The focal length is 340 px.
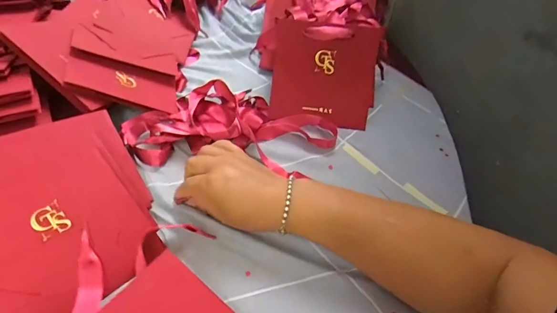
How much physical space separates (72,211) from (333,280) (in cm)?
26.4

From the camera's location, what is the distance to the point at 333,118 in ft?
1.62

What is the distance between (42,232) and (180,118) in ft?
0.65

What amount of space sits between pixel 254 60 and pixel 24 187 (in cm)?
37.8

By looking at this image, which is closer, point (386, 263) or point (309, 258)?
point (386, 263)

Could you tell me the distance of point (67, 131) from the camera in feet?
1.23

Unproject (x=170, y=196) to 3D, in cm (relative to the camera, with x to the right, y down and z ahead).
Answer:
(-12.5, 4.6, 39.2)

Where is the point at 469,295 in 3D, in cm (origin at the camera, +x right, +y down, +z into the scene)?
(16.1, 11.8, 28.8)

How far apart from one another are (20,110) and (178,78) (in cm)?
20.4

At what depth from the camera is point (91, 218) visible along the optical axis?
0.33 m

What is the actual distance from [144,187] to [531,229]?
0.67m

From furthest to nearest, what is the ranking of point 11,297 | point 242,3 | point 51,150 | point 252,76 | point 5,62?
point 242,3 → point 252,76 → point 5,62 → point 51,150 → point 11,297

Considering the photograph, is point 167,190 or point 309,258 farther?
point 167,190

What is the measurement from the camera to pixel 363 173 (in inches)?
17.15

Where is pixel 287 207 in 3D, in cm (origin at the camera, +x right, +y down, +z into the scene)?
(0.9, 4.8, 32.3)

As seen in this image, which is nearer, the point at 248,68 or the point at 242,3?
the point at 248,68

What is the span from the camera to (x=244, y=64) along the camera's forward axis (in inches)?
22.57

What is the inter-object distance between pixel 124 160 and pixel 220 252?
15.5 cm

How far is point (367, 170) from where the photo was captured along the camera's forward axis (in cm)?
43.9

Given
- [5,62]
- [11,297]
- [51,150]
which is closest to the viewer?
[11,297]

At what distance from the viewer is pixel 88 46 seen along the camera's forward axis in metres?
0.46

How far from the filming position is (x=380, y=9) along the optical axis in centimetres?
67.7

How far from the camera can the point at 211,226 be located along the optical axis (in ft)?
1.21
